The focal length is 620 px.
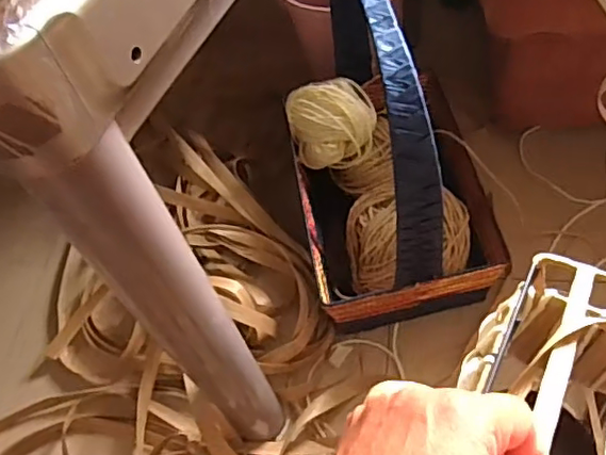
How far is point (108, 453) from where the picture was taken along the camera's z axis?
3.084 feet

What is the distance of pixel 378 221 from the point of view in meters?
0.91

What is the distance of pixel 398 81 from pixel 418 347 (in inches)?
18.04

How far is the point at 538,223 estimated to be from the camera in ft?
3.37

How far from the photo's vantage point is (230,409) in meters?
0.85

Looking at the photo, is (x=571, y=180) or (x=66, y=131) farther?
(x=571, y=180)

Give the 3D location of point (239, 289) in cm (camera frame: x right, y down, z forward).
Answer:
(-8.8, 8.8, 91.4)

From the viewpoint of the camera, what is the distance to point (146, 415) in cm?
93.4

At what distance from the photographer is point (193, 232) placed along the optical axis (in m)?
1.04

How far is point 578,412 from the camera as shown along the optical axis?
2.758 feet

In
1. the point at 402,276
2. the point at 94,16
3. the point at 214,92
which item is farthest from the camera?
the point at 214,92

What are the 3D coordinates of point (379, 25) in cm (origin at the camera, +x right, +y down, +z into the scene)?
(8.5, -22.2, 66.7)

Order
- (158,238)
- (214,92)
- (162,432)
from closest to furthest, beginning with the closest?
(158,238) < (162,432) < (214,92)

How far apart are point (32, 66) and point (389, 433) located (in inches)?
9.65

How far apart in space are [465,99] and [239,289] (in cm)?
64.6

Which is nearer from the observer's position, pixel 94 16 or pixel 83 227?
pixel 94 16

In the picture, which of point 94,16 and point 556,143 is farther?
point 556,143

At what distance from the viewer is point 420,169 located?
64.0 cm

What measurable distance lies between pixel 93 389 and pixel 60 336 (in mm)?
114

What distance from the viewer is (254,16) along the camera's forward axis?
1.28 m

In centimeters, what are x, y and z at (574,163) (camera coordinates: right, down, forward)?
(51.3, -12.0, 111.4)

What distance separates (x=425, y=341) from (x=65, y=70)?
2.344 ft

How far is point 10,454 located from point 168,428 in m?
0.23
